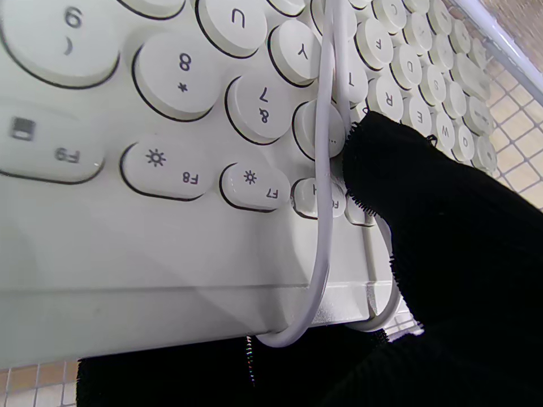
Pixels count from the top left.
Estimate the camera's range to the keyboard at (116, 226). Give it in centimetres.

7 cm

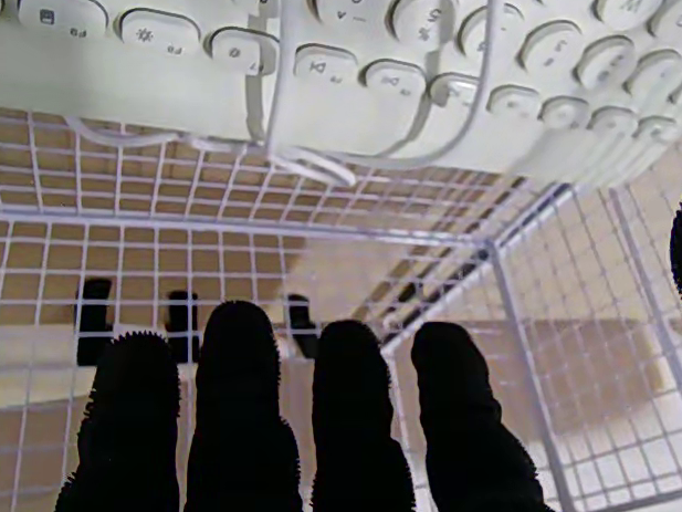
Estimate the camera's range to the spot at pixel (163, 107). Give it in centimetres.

16 cm

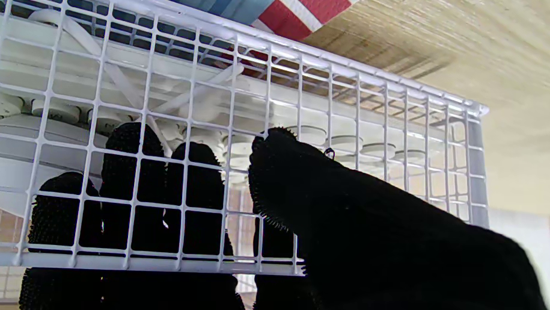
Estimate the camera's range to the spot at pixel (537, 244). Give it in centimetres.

78 cm

